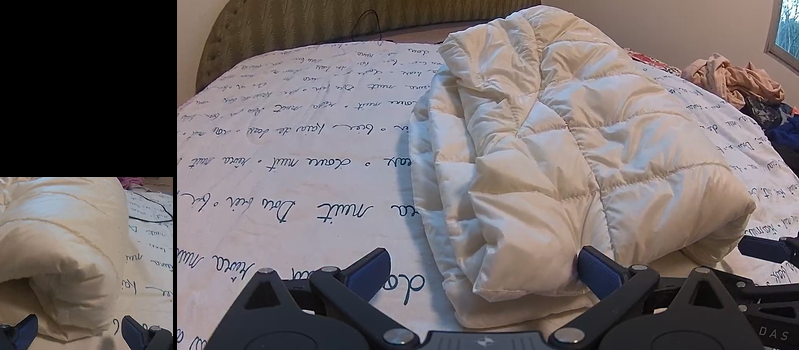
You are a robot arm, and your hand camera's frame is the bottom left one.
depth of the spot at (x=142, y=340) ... 0.094 metres
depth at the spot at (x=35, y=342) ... 0.159 metres
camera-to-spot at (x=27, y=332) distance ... 0.107 metres
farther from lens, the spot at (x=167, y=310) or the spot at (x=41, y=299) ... the spot at (x=167, y=310)
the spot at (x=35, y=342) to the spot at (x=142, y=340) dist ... 0.103 metres
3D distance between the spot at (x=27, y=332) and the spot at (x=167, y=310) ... 0.170 metres
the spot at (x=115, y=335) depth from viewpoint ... 0.178 metres
